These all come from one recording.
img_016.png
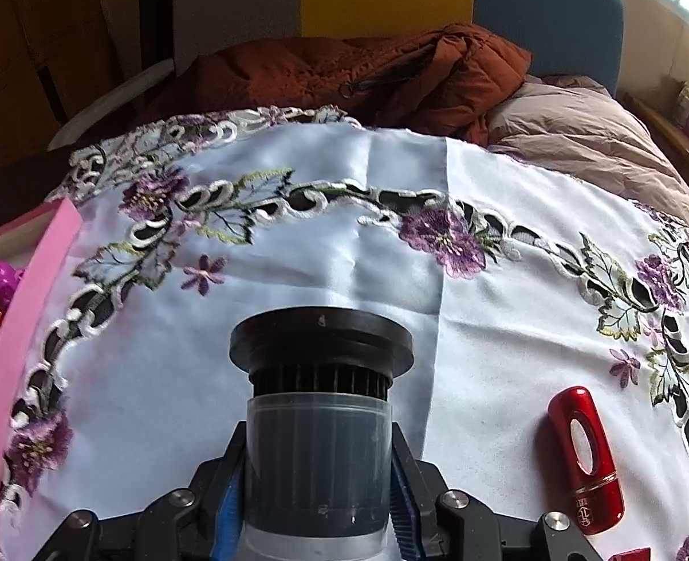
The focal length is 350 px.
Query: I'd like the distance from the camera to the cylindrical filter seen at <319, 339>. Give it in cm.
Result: 8.5 cm
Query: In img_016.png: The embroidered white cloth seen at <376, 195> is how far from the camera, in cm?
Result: 24.4 cm
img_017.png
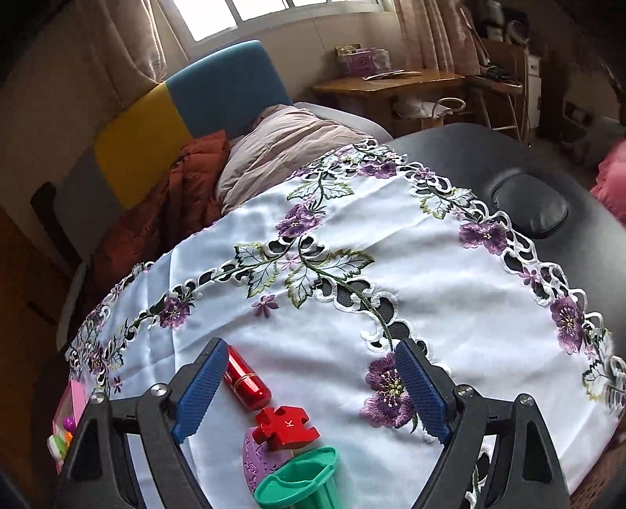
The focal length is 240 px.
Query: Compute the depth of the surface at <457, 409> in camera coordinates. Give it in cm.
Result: 6.2 cm
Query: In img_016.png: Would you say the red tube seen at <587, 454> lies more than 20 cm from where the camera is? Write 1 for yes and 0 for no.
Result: 0
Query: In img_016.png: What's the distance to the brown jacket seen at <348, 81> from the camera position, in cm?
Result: 48.1 cm
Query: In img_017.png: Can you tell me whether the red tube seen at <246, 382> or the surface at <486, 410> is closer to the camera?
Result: the surface at <486, 410>
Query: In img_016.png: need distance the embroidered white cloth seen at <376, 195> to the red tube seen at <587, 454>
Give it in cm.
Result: 20.4 cm
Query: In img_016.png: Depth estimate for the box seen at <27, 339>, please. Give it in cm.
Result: 15.8 cm
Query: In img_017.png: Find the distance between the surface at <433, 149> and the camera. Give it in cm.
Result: 32.9 cm
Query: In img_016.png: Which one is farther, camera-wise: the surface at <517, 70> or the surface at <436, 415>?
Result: the surface at <517, 70>
